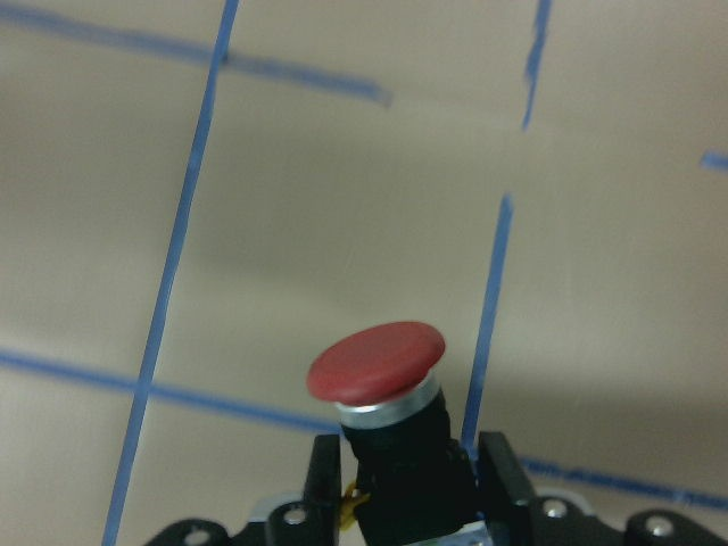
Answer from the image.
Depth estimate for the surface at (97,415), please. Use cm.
~37.9 centimeters

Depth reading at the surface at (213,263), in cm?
~38.2 centimeters

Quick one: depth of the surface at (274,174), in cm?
~38.3 centimeters

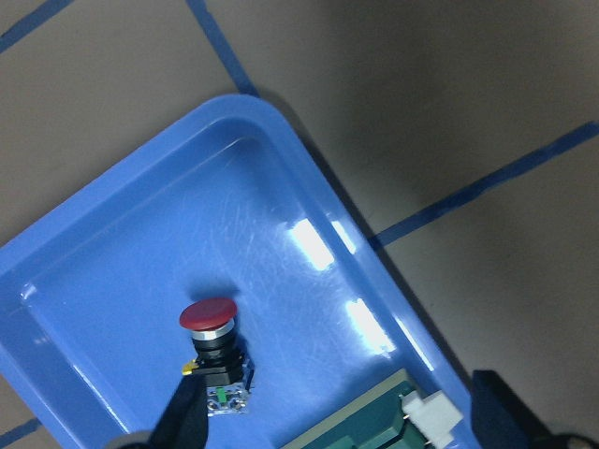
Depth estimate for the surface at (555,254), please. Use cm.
~29.9 centimeters

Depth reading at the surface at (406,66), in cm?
~27.0 centimeters

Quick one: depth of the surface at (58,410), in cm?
~29.3 centimeters

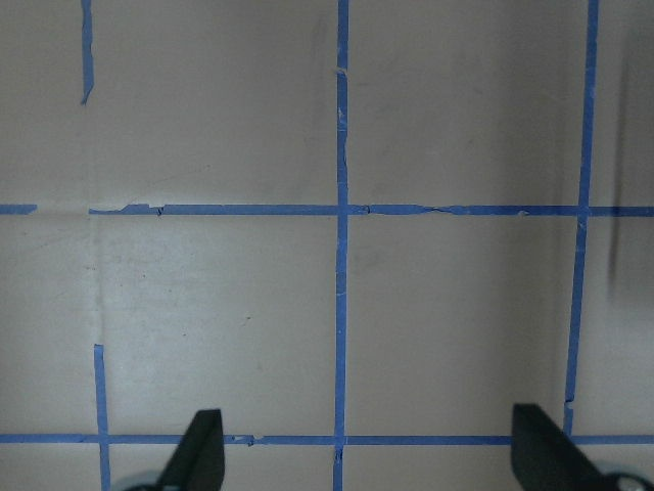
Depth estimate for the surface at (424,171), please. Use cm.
~46.2 centimeters

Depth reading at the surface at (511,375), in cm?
~48.6 centimeters

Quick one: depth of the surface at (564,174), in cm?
~46.2 centimeters

